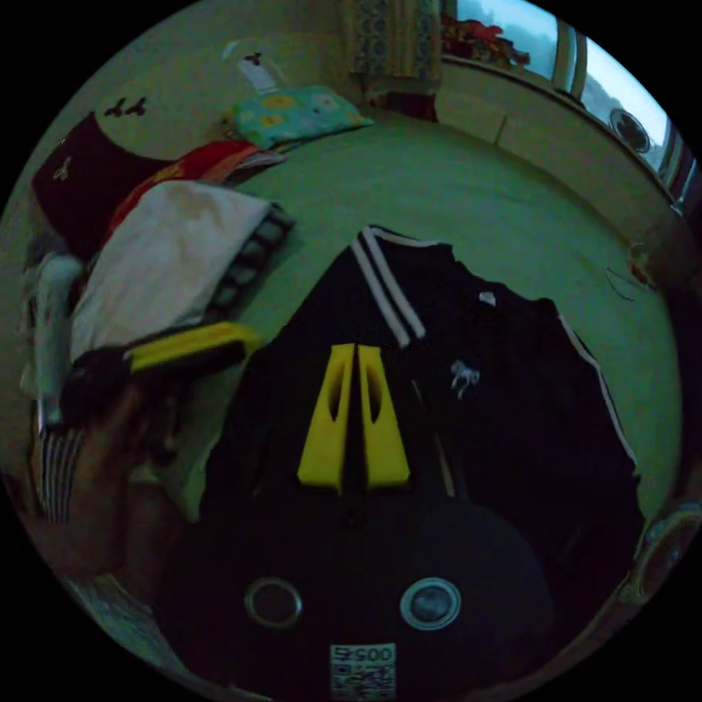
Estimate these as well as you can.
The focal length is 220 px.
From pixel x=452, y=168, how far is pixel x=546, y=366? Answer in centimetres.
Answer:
About 70.6 centimetres, straight-line.
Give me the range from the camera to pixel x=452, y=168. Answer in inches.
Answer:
21.4 inches or so.
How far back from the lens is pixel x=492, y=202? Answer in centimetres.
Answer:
46.3 centimetres or so.
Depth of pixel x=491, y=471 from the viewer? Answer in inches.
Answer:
The camera is 8.7 inches from pixel x=491, y=471.
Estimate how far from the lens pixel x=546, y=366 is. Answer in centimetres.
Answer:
It's about 26.2 centimetres away.
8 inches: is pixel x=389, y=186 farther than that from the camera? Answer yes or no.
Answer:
yes
